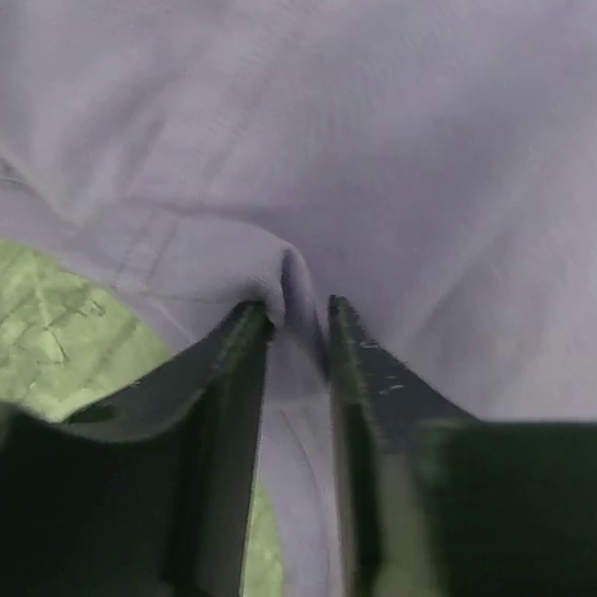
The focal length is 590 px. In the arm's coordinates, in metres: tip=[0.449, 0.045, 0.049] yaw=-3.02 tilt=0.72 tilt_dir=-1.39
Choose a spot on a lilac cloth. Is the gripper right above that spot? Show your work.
Lilac cloth: at (493, 106)
Spot straight below the gripper: (302, 295)
Gap right in the image: about 0.052 m
Gap up in the image: about 0.051 m
Image right, in the arm's axes = (cos(yaw), sin(yaw)) = (cos(-3.02), sin(-3.02)) = (-0.993, -0.121)
Image up, in the arm's axes = (-sin(yaw), cos(yaw)) = (0.121, -0.993)
Move = gap right * image right + gap up * image up = 0.052 * (-0.993, -0.121) + 0.051 * (0.121, -0.993) = (-0.045, -0.057) m
Goal = tip + move = (0.449, 0.045) + (-0.045, -0.057) = (0.404, -0.012) m
Length of the move = sqrt((-0.045)^2 + (-0.057)^2) = 0.073 m
Lined up (within 0.02 m)? 0.073 >= 0.02, so no
